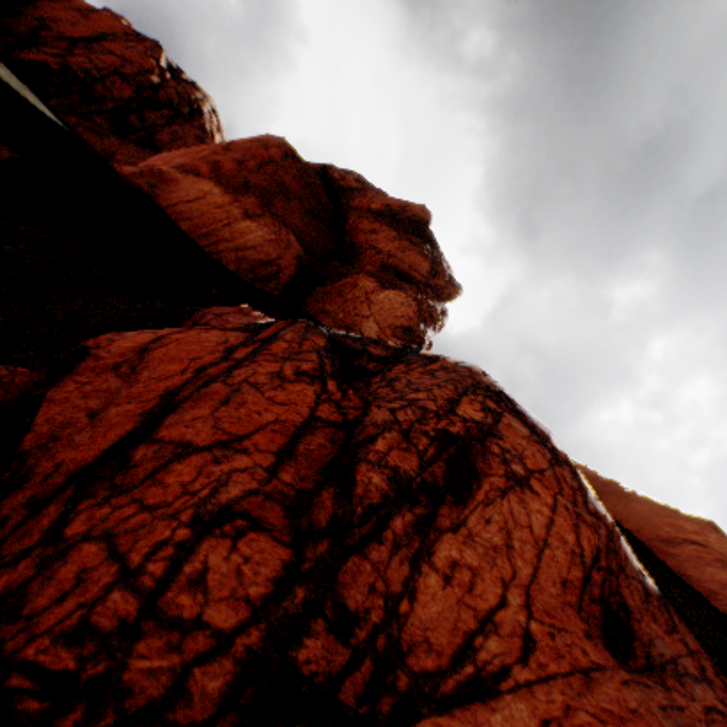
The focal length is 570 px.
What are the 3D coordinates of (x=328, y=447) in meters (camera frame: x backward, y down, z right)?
(-4.57, 0.70, -0.28)

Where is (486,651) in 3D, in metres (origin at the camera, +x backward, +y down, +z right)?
(-3.89, 2.08, 0.88)

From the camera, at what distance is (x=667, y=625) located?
507 cm

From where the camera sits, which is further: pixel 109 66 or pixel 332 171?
pixel 109 66

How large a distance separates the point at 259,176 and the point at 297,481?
1795cm

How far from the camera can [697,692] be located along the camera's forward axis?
14.6 ft

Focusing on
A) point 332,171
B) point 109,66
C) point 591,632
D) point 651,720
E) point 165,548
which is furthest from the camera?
point 109,66

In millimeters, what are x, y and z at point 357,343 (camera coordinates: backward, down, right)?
(-6578, -212, -70)

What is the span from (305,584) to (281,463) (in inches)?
37.9

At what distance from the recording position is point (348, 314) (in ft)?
59.1

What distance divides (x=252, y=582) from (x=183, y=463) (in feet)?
3.70

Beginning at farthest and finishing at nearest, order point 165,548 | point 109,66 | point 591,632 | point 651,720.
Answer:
point 109,66 → point 591,632 → point 651,720 → point 165,548

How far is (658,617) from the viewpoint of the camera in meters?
5.06

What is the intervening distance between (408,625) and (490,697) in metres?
0.72

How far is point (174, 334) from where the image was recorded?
6.62 meters

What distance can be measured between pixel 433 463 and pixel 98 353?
4059 millimetres

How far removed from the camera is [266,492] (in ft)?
13.5

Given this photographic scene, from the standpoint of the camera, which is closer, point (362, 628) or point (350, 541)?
point (362, 628)

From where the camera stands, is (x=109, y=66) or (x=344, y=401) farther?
(x=109, y=66)

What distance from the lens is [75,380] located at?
19.8ft

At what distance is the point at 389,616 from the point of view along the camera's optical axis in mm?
3791

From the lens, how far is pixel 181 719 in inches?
120

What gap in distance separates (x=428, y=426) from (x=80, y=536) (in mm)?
2769
